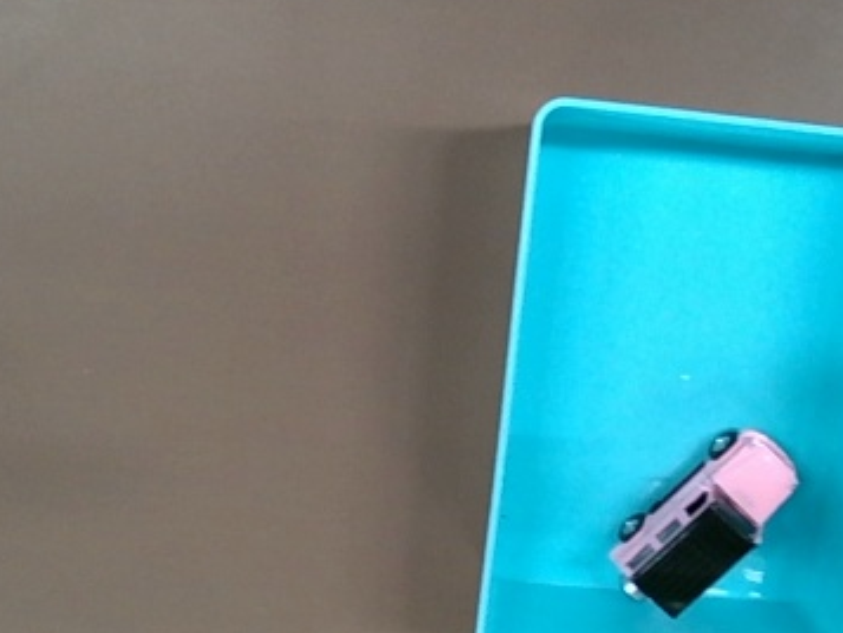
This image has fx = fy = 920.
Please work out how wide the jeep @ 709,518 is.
58 mm
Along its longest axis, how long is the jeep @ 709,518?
128 mm
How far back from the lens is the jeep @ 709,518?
543 mm
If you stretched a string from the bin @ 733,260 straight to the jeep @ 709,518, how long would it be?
156 mm
